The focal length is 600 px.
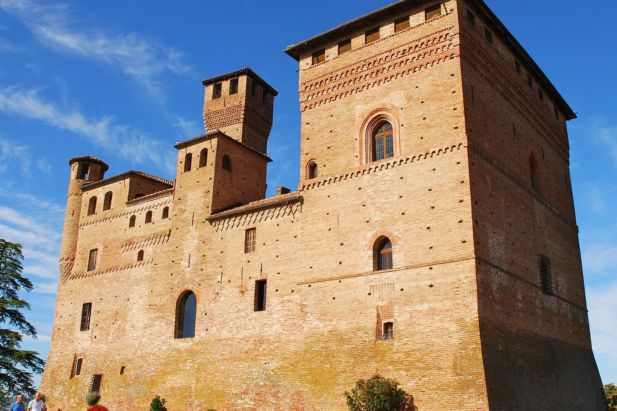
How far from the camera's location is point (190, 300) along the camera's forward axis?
24236 mm

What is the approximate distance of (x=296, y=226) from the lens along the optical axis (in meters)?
21.4

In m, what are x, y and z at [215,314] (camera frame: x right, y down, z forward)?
(-3.41, 4.00, 22.60)

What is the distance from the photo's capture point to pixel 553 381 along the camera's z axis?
62.8 ft

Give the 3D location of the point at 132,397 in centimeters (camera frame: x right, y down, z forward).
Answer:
(-682, 745, 2412)

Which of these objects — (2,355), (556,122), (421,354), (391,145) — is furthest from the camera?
(2,355)

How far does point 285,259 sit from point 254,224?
7.17 feet

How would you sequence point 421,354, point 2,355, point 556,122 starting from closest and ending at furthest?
point 421,354, point 556,122, point 2,355

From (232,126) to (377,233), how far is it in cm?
1260

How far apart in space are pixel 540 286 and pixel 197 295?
12.7 meters

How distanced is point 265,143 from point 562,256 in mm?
14961

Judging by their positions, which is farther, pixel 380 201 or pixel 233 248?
pixel 233 248

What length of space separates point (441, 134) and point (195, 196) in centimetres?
1122

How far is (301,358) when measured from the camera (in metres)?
19.5

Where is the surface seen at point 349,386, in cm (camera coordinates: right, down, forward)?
(123, 538, 1803)

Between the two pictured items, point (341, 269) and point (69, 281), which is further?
point (69, 281)

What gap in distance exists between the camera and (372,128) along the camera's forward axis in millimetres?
20918

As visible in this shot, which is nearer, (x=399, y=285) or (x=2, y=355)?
(x=399, y=285)

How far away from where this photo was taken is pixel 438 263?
686 inches

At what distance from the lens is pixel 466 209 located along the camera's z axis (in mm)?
17378

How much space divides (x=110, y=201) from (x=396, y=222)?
16892 millimetres

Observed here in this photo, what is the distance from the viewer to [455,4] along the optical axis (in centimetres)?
1972

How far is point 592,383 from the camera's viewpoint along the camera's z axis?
22082mm
